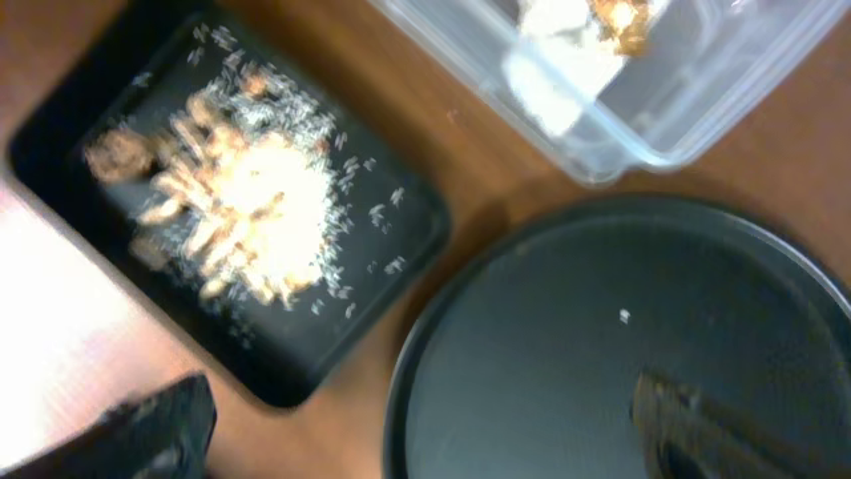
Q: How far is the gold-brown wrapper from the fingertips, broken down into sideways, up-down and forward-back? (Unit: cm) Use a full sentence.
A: In the end effector's own frame, reaching the gold-brown wrapper takes a move of 13.0 centimetres right, 7.1 centimetres up and 24.6 centimetres forward.
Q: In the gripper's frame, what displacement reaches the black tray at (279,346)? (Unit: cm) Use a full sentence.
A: Measured from the fingertips in gripper coordinates, the black tray at (279,346) lies 10.9 centimetres left, 13.9 centimetres down and 18.2 centimetres forward.
